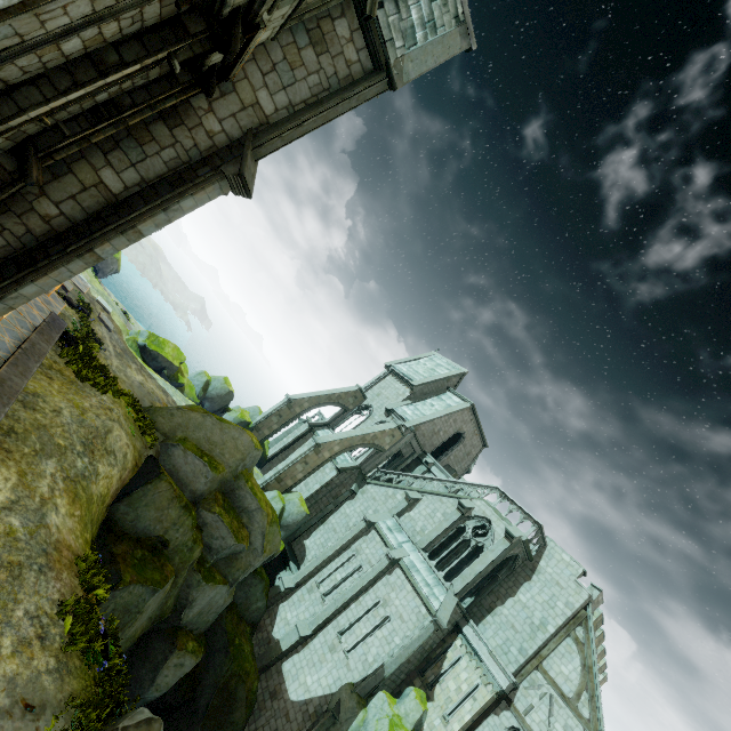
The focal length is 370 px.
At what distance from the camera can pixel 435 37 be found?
40.9 ft

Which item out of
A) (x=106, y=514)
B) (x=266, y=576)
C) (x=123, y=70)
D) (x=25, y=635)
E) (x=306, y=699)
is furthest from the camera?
(x=266, y=576)

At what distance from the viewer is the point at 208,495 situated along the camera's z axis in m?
17.2

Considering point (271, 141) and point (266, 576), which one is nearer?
point (271, 141)

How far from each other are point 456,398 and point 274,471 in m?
17.6

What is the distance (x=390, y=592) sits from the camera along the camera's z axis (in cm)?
2127

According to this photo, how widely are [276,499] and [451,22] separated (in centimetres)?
2586

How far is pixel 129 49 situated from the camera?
557cm

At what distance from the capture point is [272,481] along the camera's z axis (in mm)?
25797

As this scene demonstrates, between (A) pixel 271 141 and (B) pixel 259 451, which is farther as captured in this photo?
(B) pixel 259 451

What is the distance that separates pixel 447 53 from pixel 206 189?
1006 centimetres

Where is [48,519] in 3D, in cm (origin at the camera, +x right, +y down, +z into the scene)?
(-759, 368, 875)

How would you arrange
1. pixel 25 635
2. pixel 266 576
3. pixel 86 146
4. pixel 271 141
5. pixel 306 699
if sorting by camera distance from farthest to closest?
pixel 266 576
pixel 306 699
pixel 271 141
pixel 86 146
pixel 25 635

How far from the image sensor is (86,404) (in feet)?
41.7

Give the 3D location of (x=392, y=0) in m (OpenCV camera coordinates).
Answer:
(0.80, -10.88, 10.90)

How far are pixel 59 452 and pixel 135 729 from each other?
7.34 metres

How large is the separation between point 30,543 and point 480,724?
22514 millimetres

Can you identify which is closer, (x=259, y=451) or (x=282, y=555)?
(x=259, y=451)

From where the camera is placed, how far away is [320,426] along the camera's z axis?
34438 millimetres

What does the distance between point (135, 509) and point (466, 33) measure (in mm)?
21213

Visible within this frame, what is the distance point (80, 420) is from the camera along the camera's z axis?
39.2 ft

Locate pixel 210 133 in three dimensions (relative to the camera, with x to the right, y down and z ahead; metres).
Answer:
(-4.17, -6.27, 9.86)

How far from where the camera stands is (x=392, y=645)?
19.3m
